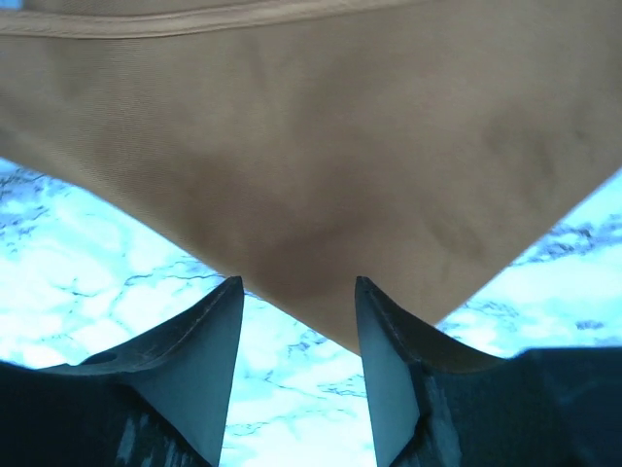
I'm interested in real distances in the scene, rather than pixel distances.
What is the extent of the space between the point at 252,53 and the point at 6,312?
0.227m

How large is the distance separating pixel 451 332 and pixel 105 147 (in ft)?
0.615

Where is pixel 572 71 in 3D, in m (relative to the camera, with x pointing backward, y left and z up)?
(-0.135, -0.093, 0.059)

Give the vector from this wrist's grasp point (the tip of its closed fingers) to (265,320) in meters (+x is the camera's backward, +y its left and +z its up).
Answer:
(-0.061, 0.020, -0.027)

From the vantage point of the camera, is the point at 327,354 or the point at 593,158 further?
the point at 327,354

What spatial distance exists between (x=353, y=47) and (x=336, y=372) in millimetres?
168

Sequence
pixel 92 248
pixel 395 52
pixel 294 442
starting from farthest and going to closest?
1. pixel 294 442
2. pixel 92 248
3. pixel 395 52

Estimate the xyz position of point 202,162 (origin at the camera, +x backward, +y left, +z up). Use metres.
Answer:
(-0.171, 0.050, 0.033)

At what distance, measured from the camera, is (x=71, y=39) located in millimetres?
157

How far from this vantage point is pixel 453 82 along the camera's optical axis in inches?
5.63

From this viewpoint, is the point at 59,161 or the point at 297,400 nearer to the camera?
the point at 59,161

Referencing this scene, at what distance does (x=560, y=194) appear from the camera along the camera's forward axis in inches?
6.11

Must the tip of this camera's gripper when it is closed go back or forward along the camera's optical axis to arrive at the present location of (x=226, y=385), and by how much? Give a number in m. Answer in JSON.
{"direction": "back", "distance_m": 0.029}

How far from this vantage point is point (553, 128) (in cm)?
14.4

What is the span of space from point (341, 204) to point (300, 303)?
54 mm

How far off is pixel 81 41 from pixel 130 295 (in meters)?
0.129

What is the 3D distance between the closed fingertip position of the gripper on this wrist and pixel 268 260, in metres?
0.040

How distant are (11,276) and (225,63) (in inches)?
7.34

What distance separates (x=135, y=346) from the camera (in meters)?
0.082

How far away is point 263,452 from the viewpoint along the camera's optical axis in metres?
0.264

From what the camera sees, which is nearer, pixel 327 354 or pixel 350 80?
pixel 350 80

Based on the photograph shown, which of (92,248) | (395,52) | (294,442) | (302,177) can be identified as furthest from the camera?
(294,442)

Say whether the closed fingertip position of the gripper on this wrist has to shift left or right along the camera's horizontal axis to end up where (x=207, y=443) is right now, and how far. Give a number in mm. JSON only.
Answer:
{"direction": "left", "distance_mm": 21}

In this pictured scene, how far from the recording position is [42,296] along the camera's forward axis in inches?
8.96

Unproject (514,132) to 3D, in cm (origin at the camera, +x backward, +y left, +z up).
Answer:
(-14.7, -7.8, 4.0)

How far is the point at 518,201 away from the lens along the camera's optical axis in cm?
16.0

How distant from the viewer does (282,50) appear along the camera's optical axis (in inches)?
5.78
